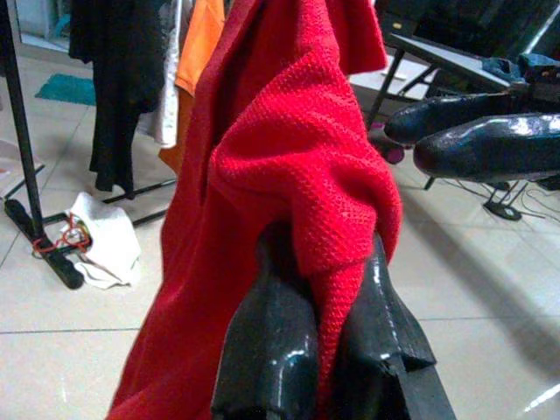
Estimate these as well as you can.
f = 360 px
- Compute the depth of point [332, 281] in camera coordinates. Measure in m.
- 0.062 m
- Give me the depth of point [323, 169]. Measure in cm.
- 7.0 cm
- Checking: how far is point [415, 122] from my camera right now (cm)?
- 20.4 cm
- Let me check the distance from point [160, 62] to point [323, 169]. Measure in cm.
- 90.1 cm
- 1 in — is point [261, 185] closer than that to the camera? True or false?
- False
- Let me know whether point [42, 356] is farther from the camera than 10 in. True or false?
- True
